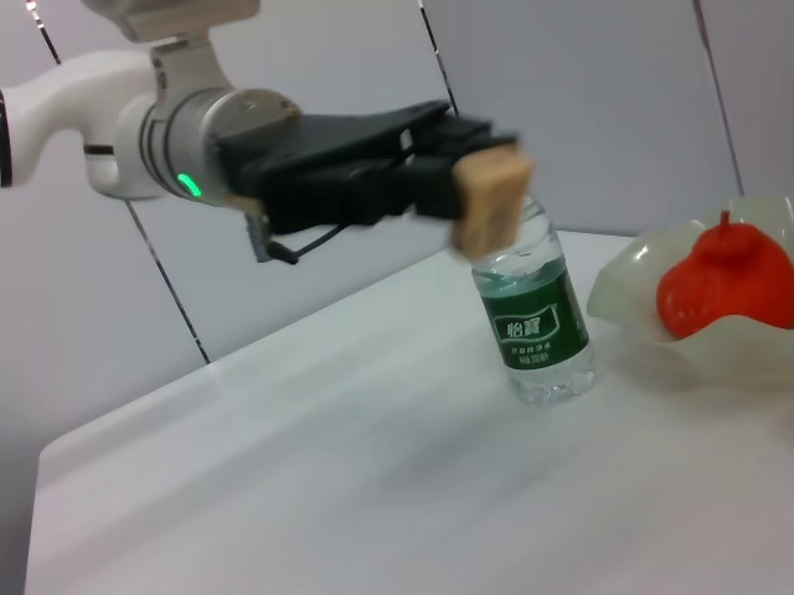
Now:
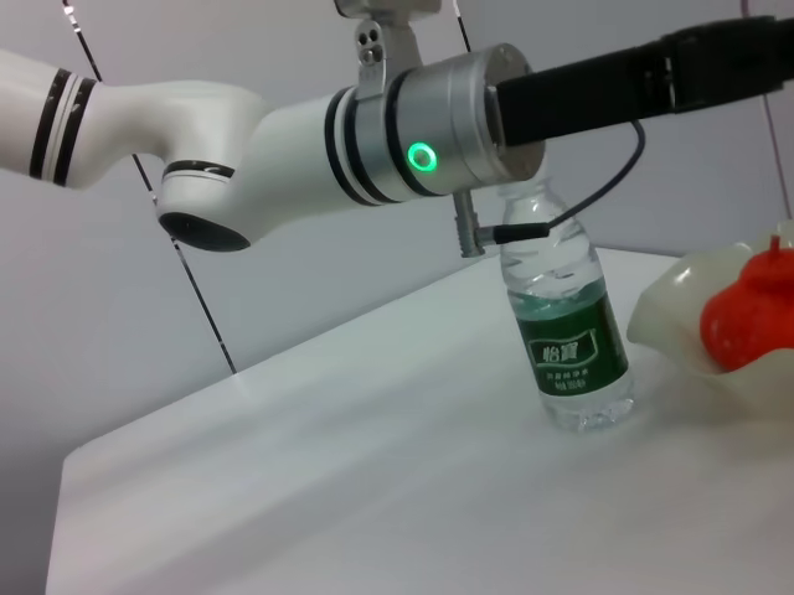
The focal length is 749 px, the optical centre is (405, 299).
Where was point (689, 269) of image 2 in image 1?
[646, 247]
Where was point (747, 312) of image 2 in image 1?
[699, 284]
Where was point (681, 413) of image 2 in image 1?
[640, 382]
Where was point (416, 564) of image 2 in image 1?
[390, 533]
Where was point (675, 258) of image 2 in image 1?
[632, 237]
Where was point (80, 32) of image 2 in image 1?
[43, 28]
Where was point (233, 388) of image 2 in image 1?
[207, 377]
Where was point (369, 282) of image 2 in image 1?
[340, 269]
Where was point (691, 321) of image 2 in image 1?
[648, 295]
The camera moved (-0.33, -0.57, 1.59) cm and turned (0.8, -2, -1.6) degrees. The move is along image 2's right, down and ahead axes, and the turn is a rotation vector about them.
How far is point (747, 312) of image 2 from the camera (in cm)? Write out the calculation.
In image 1: (699, 284)
Lens distortion: small
Corrected for the turn = (699, 284) rotated by (-0.8, 2, 1.6) degrees = (730, 303)
Parallax in x = 730 - 747 = -17 px
Pixels from centre = 730 - 405 = 325 px
Depth = (focal length * move right - pixels from centre * move ahead) / parallax = (749 * (-0.33) - 325 * 1.59) / (-17) = (-247.17 - 516.75) / (-17) = -763.92 / (-17) = 44.9 cm
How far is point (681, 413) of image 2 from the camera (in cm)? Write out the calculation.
In image 1: (640, 382)
Lens distortion: small
Corrected for the turn = (640, 382) rotated by (-0.8, 2, 1.6) degrees = (667, 401)
Parallax in x = 667 - 681 = -14 px
Pixels from centre = 667 - 405 = 262 px
Depth = (focal length * move right - pixels from centre * move ahead) / parallax = (749 * (-0.33) - 262 * 1.59) / (-14) = (-247.17 - 416.58) / (-14) = -663.75 / (-14) = 47.4 cm
